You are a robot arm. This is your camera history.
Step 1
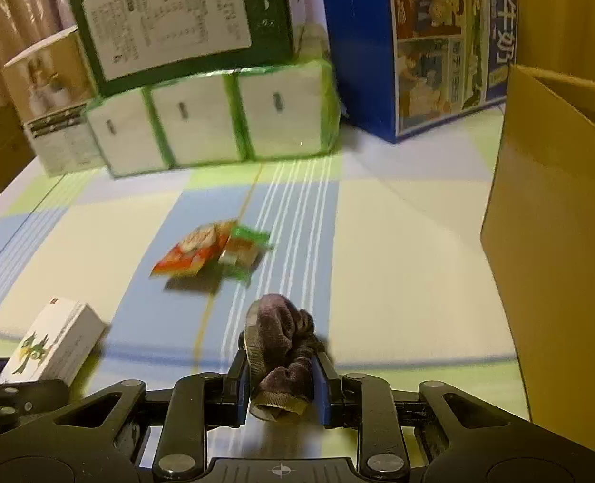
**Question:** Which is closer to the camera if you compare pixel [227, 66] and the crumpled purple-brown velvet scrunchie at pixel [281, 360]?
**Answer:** The crumpled purple-brown velvet scrunchie at pixel [281, 360].

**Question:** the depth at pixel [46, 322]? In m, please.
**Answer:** 0.186 m.

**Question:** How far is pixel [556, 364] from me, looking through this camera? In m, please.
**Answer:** 0.122 m.

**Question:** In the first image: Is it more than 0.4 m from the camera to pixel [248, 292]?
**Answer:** No.

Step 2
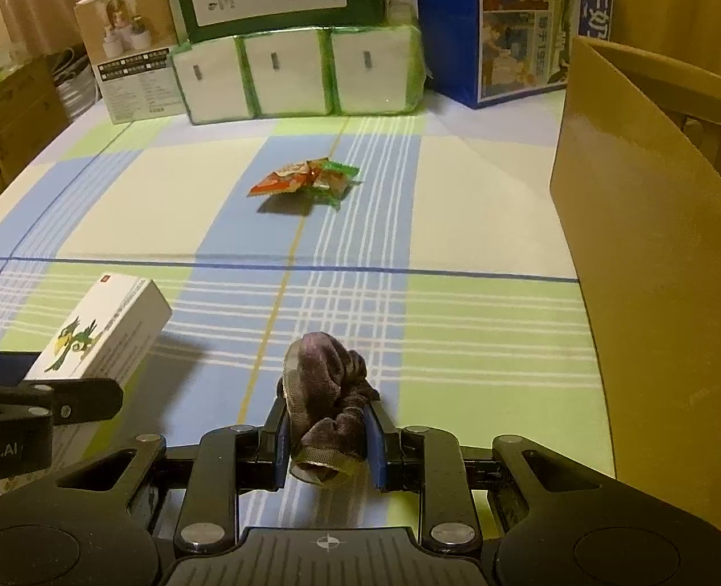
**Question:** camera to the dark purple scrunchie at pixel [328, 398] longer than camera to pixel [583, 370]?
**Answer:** No.

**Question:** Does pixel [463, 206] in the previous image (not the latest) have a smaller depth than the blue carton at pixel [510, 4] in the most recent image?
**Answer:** Yes.

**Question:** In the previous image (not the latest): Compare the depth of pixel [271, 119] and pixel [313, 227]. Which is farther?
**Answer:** Pixel [271, 119].

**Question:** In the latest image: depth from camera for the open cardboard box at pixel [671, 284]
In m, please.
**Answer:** 0.132 m.

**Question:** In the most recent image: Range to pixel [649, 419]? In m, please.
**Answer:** 0.141 m.

